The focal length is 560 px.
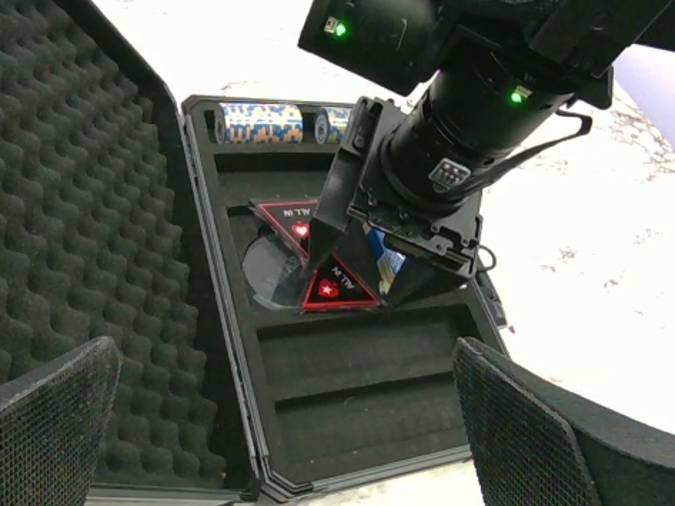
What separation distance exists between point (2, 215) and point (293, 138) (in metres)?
0.28

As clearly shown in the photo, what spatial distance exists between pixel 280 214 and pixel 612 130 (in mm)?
577

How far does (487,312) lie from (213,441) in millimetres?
237

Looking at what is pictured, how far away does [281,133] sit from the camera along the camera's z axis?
0.47m

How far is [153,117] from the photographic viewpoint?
1.469ft

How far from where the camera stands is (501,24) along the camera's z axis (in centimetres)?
23.6

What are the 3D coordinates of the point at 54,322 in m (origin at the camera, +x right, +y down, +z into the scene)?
(-0.128, 0.032, 0.245)

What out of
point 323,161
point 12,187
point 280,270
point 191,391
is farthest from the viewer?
point 323,161

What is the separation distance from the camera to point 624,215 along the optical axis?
0.68 meters

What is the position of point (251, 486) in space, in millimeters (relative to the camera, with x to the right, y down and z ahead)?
(-47, 129, 301)

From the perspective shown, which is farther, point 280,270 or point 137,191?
point 280,270

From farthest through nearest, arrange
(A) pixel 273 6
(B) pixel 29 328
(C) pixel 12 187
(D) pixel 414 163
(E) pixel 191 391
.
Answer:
(A) pixel 273 6
(E) pixel 191 391
(D) pixel 414 163
(C) pixel 12 187
(B) pixel 29 328

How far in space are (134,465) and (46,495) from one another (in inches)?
6.22

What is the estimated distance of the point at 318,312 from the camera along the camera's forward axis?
39.4cm

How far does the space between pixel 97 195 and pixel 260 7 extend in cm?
43.6

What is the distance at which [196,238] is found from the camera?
0.39 metres

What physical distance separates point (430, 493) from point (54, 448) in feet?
1.13

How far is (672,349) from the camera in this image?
0.58 m

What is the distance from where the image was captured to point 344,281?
40.8 centimetres

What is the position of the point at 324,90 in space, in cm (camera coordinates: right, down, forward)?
(-1.5, -17.9, 62.5)

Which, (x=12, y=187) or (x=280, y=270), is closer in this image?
(x=12, y=187)

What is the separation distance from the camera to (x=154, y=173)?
0.40 meters

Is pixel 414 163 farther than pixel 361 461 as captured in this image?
No
